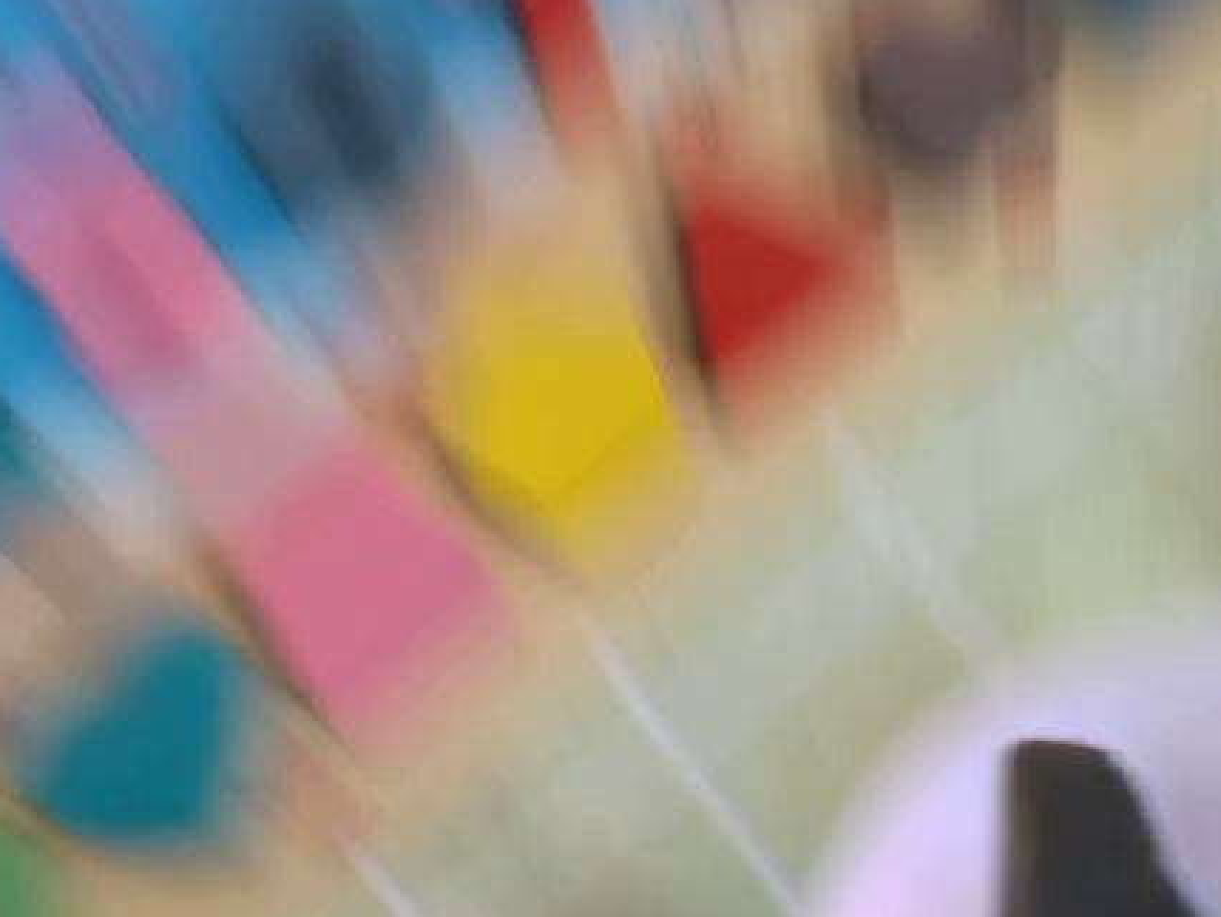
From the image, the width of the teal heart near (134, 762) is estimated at 3.2 cm.
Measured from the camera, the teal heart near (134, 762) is 25.9 cm away.
